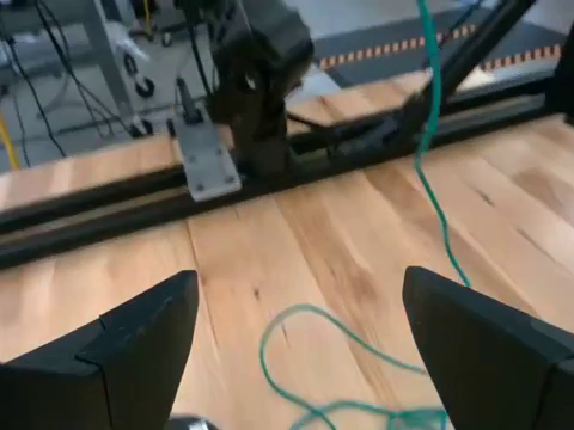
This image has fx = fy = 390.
| the surface at [486, 346] depth value | 7.4cm. |
| d(the surface at [388, 266], the surface at [486, 346]) | 25.2cm. |
| the surface at [89, 289] distance to camera | 32.8cm. |
| further back: the surface at [280, 308] or the surface at [187, 238] | The surface at [187, 238]. |
| sensor-to-surface at [328, 172] distance | 40.7cm. |
